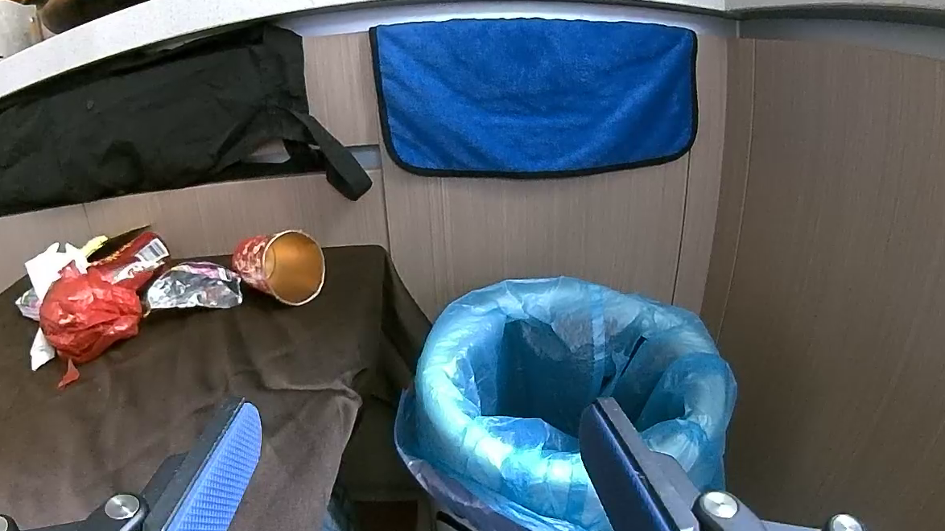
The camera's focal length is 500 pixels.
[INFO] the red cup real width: 3.5 inches
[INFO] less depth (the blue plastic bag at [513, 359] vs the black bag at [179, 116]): the blue plastic bag
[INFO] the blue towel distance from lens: 19.4 inches
